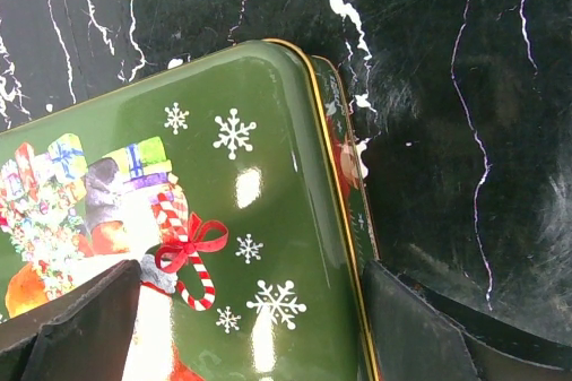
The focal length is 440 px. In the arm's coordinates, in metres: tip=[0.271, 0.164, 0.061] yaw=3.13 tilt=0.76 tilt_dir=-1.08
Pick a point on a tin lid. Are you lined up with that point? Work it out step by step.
Tin lid: pixel (228, 198)
Going straight down, the gripper lands at: (250, 271)
Error right in the picture ≈ 0.000 m
Error up in the picture ≈ 0.028 m
Picture right, in the arm's axes = (cos(yaw), sin(yaw)) = (cos(3.13), sin(3.13)) = (-1.000, 0.012)
Picture up, in the arm's axes = (-sin(yaw), cos(yaw)) = (-0.012, -1.000)
Move = error right × picture right + error up × picture up = 0.000 × (-1.000, 0.012) + 0.028 × (-0.012, -1.000) = (0.000, -0.028) m
Target = tip + move = (0.271, 0.164) + (0.000, -0.028) = (0.271, 0.136) m
Length of the move = √(0.000² + (-0.028)²) = 0.028 m
Lined up (within 0.02 m)? 0.028 ≥ 0.02, so no
